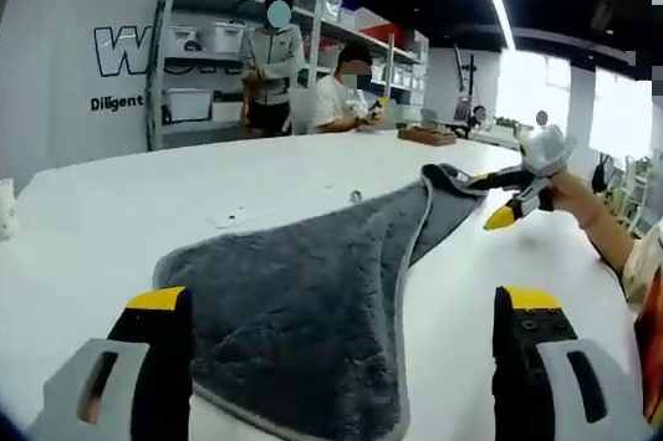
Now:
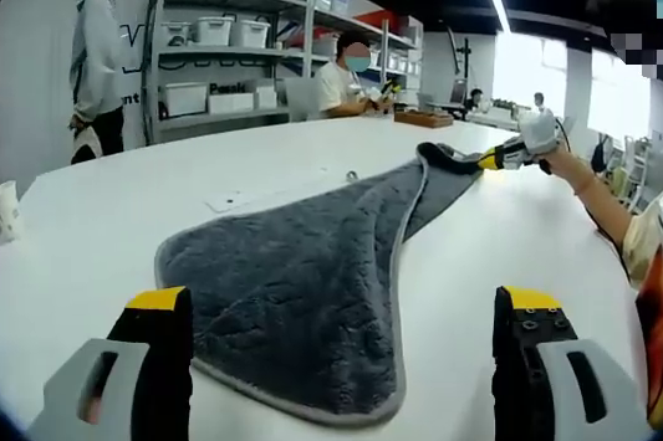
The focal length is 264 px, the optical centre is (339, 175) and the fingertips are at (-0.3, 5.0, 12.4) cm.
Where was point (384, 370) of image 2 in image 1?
[388, 401]
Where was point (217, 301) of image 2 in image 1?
[219, 325]
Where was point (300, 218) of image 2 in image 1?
[304, 239]
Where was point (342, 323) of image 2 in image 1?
[348, 355]
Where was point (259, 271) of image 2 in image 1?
[262, 295]
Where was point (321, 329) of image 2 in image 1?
[326, 360]
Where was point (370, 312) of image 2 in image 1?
[375, 344]
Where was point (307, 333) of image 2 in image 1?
[312, 364]
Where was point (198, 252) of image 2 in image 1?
[199, 271]
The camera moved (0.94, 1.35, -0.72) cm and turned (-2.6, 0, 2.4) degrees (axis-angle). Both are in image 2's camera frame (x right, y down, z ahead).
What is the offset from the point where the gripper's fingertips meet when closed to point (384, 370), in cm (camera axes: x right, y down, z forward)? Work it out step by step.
In image 1: (388, 401)
Lens distortion: too large to triangulate
Depth ≈ 14.0 cm
Right of the camera ≈ 3.0 cm
Down from the camera ≈ 13.2 cm
Offset = (right, down, depth) - fingertips = (3.0, 13.2, 14.0) - (-0.3, 5.0, 12.4) = (3.3, 8.2, 1.6) cm
Would the fingertips close on that exact spot? no
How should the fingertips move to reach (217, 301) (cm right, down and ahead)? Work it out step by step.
In image 1: (219, 325)
Lens distortion: too large to triangulate
Depth ≈ 18.5 cm
Right of the camera ≈ -10.3 cm
Down from the camera ≈ 10.5 cm
Offset = (right, down, depth) - fingertips = (-10.3, 10.5, 18.5) - (-0.3, 5.0, 12.4) = (-10.0, 5.5, 6.1) cm
Would the fingertips close on that exact spot? no
